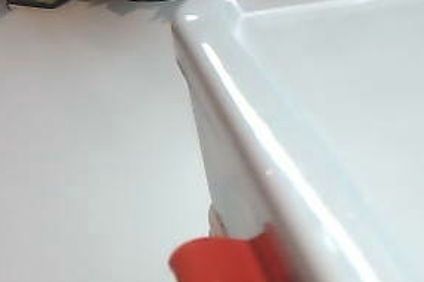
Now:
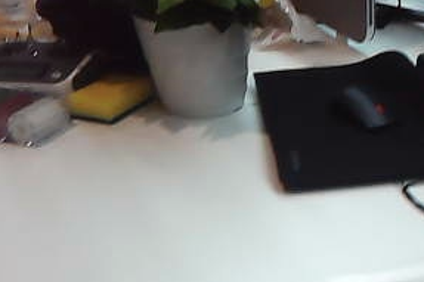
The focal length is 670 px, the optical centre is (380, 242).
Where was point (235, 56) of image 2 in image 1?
out of view
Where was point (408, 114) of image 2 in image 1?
out of view
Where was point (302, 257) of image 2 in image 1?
hidden
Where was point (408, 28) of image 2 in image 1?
out of view
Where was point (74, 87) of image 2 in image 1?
out of view
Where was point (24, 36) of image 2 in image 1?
out of view
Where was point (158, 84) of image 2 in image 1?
out of view
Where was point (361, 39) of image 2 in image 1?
out of view
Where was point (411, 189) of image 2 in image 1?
hidden
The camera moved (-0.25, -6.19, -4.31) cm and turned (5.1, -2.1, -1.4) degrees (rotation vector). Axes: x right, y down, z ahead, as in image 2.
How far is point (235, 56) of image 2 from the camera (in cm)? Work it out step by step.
In image 1: out of view, so can't triangulate
Depth by eye ≈ 88.9 cm
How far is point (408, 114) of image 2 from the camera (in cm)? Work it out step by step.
In image 1: out of view, so can't triangulate
Depth by eye ≈ 88.5 cm
